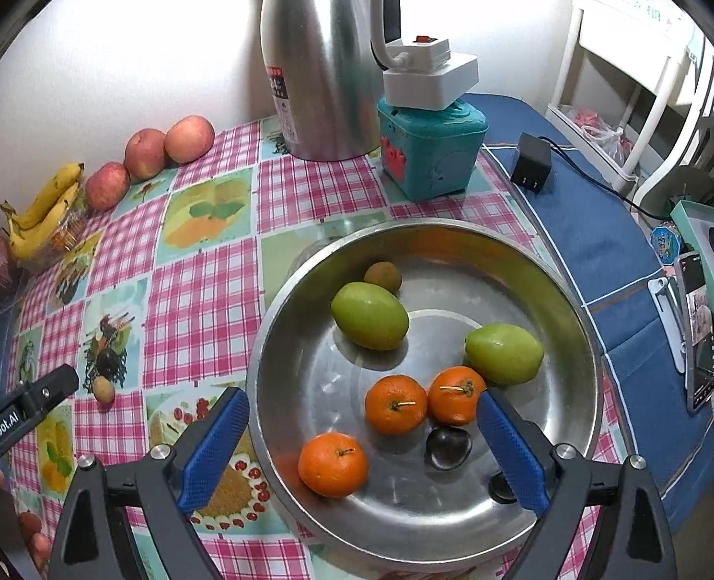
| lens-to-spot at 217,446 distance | 77 mm |
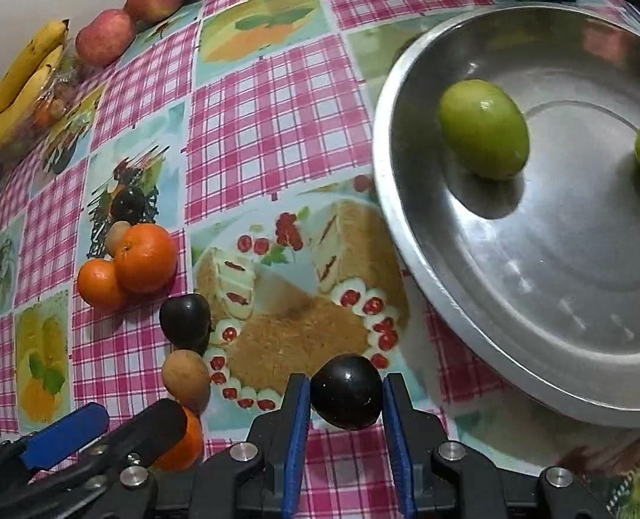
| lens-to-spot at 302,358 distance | 164 mm |
